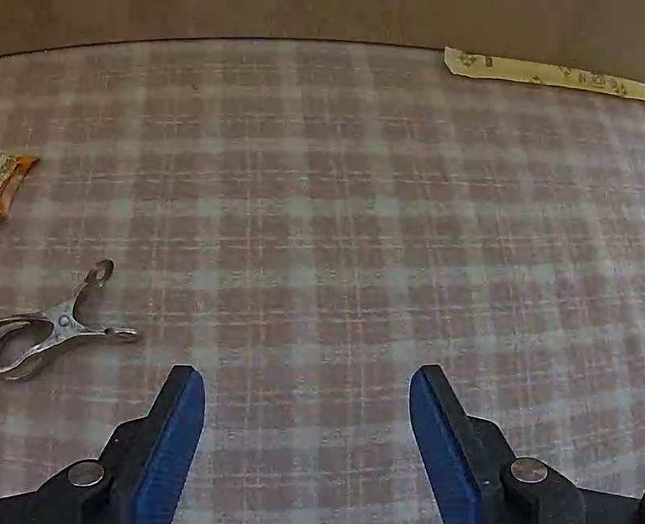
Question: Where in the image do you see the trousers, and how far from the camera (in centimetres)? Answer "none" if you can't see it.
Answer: none

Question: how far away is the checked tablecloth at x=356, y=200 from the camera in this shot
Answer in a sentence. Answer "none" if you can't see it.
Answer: From where the picture was taken, the checked tablecloth at x=356, y=200 is about 23.4 cm away.

